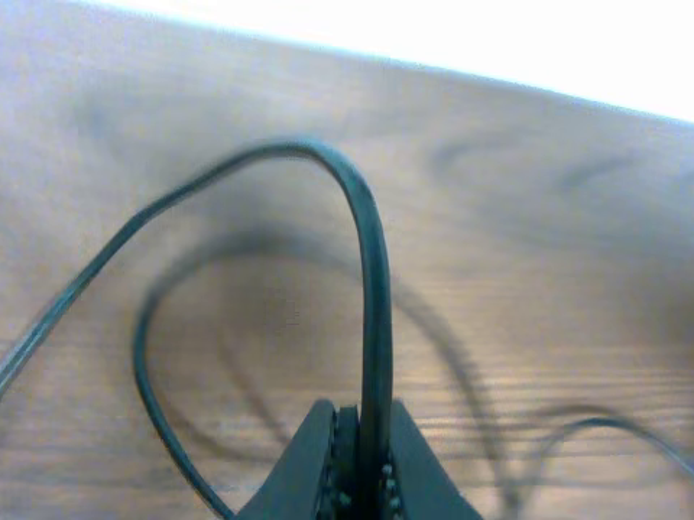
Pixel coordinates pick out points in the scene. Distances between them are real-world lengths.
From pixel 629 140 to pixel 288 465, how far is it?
1.354 ft

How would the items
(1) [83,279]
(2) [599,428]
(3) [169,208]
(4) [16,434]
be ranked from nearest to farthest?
(4) [16,434], (1) [83,279], (3) [169,208], (2) [599,428]

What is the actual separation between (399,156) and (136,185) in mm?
149

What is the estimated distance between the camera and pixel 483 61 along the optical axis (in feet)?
1.18

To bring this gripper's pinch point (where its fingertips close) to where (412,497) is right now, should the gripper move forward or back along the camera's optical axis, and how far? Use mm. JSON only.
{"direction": "back", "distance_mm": 36}

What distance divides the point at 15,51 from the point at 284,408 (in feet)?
0.73

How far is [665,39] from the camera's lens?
35.1 cm

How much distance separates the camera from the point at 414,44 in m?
0.34

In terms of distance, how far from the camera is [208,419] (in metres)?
0.19

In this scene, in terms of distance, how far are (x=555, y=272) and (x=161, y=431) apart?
23.6cm

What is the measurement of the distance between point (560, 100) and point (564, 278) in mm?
165

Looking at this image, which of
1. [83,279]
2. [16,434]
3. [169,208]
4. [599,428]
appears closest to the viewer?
[16,434]

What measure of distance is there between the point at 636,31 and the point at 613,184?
4.56 inches

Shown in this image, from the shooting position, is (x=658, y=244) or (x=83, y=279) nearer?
(x=83, y=279)

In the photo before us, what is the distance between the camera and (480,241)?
0.28 metres

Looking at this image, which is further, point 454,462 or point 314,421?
point 454,462

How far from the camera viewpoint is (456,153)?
0.31 metres

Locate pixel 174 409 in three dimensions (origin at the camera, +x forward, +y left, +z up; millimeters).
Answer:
(191, 70, -61)

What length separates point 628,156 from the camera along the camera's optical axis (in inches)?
14.45

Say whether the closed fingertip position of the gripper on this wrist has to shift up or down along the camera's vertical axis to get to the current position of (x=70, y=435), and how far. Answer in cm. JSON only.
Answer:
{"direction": "down", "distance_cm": 3.2}

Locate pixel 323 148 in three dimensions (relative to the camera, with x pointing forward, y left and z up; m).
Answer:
(0.264, 0.013, 0.063)

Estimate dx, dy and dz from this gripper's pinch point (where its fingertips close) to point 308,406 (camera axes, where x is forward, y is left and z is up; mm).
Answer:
(113, 18, -31)

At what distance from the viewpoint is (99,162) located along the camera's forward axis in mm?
227

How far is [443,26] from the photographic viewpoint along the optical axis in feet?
1.08

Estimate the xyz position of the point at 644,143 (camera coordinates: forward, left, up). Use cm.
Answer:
(38.2, -24.7, 9.7)

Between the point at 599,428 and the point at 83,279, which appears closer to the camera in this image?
the point at 83,279

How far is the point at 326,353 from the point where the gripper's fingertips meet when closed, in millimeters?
127
